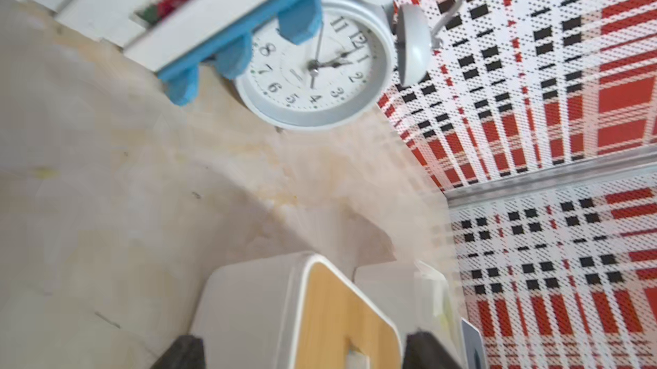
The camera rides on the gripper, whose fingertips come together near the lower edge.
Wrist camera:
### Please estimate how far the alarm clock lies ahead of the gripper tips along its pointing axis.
approx. 0.167 m

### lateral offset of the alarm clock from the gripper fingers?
right 0.007 m

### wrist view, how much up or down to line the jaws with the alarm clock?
up 0.021 m

